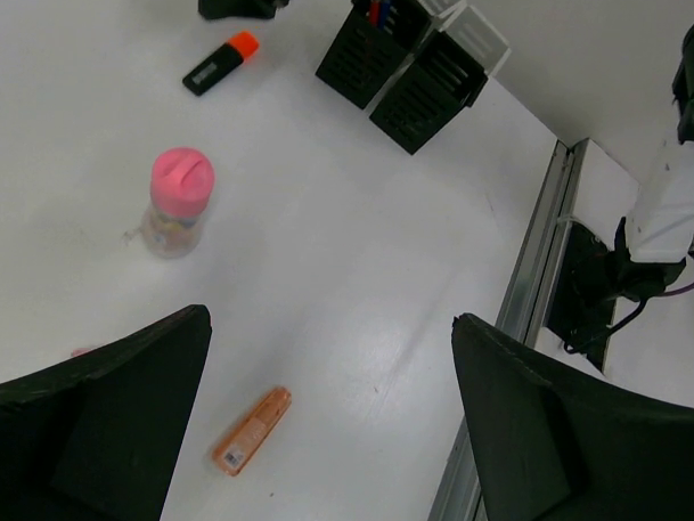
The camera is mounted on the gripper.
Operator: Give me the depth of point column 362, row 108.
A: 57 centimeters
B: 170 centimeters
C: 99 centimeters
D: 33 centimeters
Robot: A: 57 centimeters
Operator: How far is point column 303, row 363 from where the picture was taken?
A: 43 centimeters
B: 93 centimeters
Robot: A: 43 centimeters
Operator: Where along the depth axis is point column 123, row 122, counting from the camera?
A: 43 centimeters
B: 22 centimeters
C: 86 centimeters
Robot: A: 43 centimeters
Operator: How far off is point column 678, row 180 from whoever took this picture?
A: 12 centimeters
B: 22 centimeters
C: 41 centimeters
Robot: C: 41 centimeters
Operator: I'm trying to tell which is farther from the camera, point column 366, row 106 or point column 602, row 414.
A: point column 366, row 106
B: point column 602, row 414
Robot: A: point column 366, row 106
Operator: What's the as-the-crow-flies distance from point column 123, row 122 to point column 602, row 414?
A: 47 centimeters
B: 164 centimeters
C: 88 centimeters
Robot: A: 47 centimeters
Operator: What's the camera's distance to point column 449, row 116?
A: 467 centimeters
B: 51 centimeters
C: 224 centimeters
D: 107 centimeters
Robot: B: 51 centimeters
